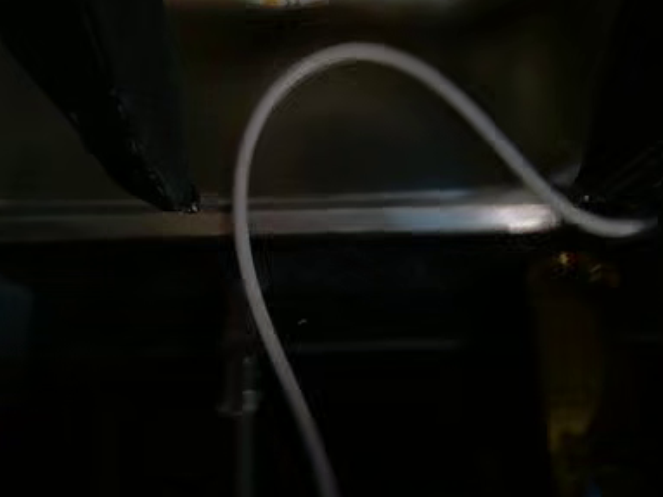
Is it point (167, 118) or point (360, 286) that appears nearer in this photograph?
point (167, 118)

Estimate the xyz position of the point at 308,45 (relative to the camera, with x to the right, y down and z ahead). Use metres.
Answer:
(-0.018, -0.155, 0.540)

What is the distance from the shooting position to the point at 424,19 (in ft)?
1.786

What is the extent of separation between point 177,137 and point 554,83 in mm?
445

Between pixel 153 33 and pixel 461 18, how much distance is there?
1.648ft

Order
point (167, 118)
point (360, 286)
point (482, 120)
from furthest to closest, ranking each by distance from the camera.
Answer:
point (360, 286) → point (482, 120) → point (167, 118)

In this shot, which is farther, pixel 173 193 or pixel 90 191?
pixel 90 191

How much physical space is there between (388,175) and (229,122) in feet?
0.420

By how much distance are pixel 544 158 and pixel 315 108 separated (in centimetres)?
17.4

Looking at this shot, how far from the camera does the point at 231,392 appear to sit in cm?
49.7

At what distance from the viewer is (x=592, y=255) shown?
21.90 inches

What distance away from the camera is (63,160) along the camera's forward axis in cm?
51.6

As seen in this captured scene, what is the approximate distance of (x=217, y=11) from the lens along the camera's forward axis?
54.7 centimetres

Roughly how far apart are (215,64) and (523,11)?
23.8 cm

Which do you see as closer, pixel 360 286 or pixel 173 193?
pixel 173 193

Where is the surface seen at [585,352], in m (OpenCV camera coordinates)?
(0.204, 0.084, 0.549)

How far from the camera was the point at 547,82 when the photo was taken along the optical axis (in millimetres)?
498

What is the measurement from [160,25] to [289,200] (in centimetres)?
43.5

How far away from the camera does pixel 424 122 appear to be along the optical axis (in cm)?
53.0

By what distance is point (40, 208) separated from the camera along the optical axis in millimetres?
509

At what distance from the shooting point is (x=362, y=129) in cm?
53.2

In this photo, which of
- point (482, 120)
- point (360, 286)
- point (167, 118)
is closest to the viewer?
point (167, 118)

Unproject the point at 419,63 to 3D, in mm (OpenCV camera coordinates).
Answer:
(64, -135, 511)
